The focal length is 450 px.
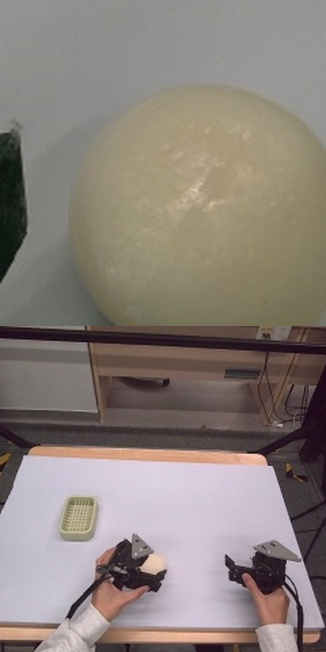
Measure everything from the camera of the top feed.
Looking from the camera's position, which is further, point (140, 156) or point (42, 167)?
point (42, 167)

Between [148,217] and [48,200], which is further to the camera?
[48,200]

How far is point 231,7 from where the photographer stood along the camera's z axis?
17.4 cm

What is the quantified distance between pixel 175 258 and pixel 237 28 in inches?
4.05

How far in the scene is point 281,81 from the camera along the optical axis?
0.160 meters

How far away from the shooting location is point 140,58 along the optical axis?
6.39 inches

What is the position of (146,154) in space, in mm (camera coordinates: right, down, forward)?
(-4, -2, 113)

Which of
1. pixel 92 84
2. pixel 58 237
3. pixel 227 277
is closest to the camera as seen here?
pixel 227 277

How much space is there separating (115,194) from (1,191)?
1.21 inches

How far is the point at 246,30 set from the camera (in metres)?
0.169

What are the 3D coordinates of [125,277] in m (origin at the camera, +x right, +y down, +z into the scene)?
(-0.008, 0.026, 0.103)

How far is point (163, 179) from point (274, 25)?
0.095 metres

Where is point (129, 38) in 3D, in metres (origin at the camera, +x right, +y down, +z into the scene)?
(-0.013, -0.047, 0.166)

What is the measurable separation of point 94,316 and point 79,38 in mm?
98

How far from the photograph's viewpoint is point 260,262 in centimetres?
10.3

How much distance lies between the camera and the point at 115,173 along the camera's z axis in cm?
11.3

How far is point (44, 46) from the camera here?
16.3 cm

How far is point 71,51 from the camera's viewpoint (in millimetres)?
163

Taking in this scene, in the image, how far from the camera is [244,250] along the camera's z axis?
102mm

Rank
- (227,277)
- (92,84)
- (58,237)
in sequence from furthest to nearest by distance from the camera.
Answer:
(92,84) → (58,237) → (227,277)

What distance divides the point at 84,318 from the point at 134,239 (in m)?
0.036

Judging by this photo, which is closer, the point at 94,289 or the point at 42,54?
the point at 94,289
